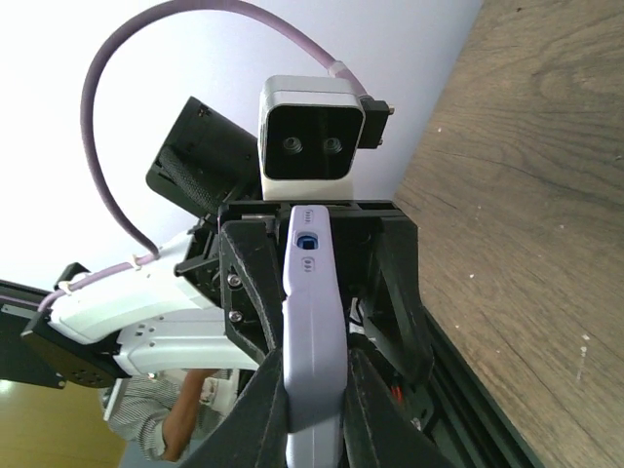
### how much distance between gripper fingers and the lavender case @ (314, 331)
Something like 1.9 centimetres.

